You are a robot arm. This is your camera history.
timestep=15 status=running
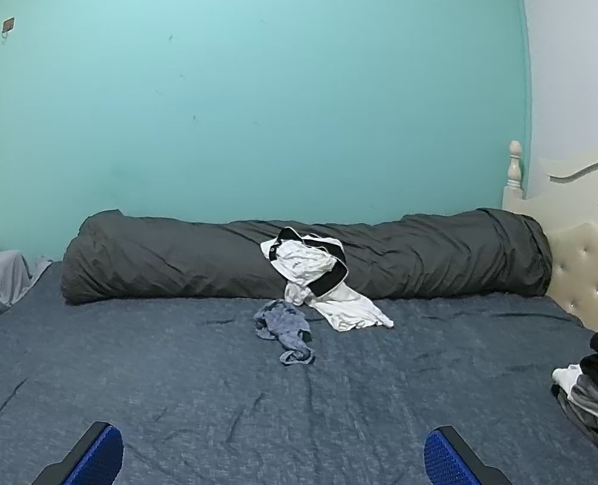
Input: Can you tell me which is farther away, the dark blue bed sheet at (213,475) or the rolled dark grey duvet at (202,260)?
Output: rolled dark grey duvet
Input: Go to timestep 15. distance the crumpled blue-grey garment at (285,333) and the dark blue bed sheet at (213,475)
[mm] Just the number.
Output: 441
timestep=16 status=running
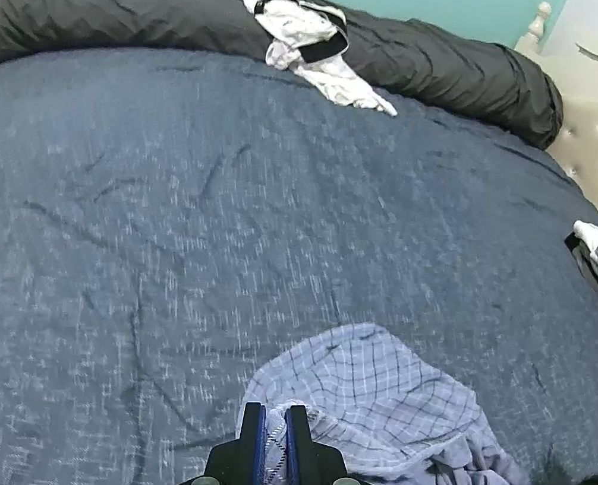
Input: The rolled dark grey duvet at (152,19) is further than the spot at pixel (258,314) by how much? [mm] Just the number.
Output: 371
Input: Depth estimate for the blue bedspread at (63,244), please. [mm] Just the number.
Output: 292
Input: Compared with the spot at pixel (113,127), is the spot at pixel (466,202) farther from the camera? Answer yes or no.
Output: Yes
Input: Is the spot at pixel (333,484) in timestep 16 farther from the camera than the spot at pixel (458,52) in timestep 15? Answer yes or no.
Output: No
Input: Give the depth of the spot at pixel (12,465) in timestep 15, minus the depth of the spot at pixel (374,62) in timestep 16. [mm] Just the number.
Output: -459
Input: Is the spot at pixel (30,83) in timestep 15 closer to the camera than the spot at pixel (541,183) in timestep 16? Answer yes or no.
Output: No
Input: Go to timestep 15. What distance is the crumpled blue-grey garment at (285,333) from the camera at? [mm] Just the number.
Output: 882
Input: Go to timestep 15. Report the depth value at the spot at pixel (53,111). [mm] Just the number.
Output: 1173
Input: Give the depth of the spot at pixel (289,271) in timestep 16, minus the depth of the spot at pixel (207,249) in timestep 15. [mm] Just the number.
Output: -760
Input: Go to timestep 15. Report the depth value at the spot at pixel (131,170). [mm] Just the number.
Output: 1276
